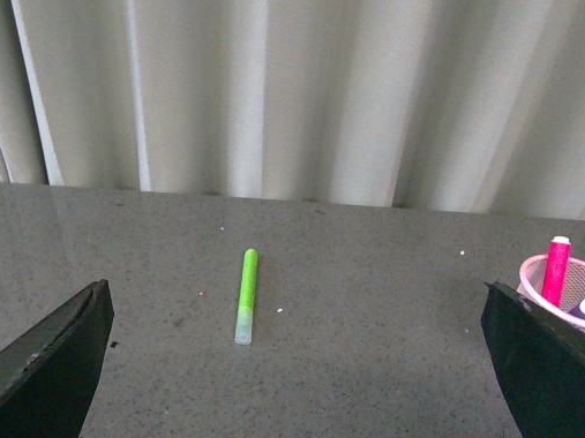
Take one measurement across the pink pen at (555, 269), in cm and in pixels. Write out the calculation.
Actual span: about 5.9 cm
Edges: (550, 302), (561, 236)
Span in pixels = sqrt((561 - 550)^2 + (302 - 236)^2) = 67 px
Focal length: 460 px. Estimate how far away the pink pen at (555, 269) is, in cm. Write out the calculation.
Distance = focal length * actual span / span in pixels = 460 * 5.9 / 67 = 40.5 cm
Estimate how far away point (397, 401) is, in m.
0.395
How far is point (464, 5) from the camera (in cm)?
55.4
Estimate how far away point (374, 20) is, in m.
0.548
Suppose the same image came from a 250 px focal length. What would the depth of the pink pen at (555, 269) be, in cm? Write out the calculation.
Distance = focal length * actual span / span in pixels = 250 * 5.9 / 67 = 22.0 cm
